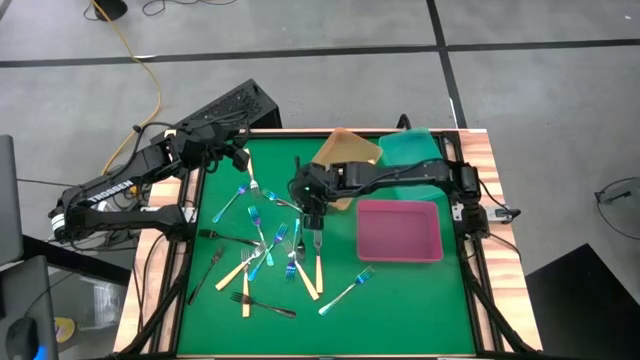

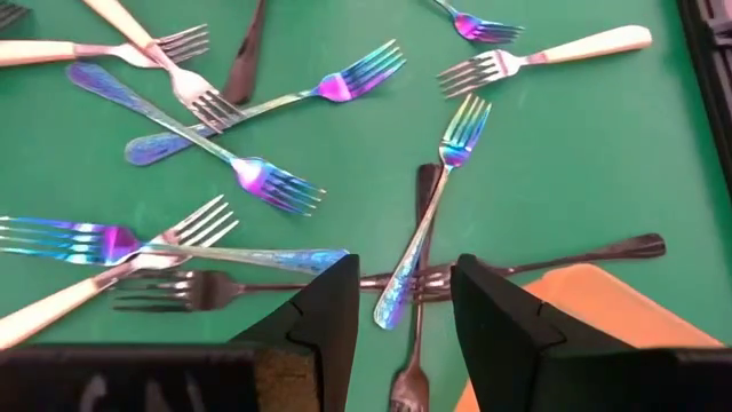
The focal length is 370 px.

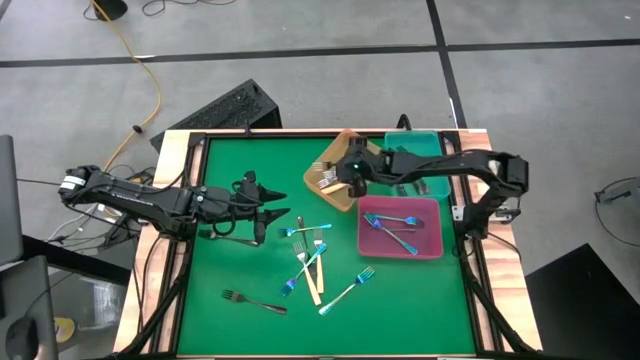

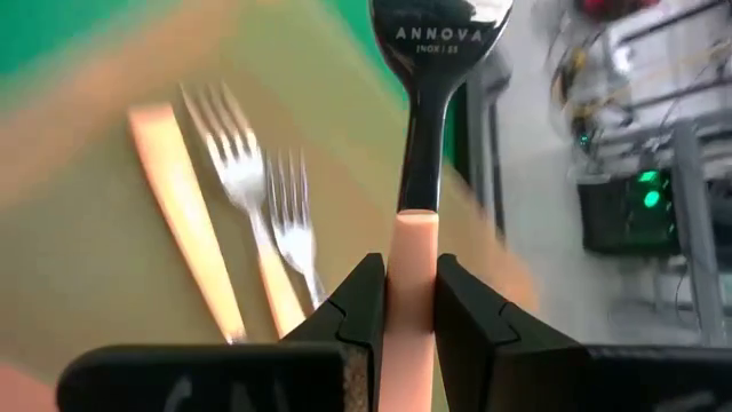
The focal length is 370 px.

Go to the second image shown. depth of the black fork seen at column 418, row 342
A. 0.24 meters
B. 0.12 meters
A.

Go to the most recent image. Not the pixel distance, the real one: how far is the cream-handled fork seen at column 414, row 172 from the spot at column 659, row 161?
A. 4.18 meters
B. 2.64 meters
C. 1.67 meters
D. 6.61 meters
B.

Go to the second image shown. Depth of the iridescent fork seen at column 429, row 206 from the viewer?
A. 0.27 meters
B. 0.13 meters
A.

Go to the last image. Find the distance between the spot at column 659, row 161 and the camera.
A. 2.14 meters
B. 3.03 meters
A.

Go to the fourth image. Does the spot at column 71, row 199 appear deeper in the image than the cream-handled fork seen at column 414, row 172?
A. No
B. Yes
B.

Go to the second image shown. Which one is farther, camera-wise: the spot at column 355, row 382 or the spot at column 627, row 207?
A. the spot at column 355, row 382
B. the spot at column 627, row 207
B.

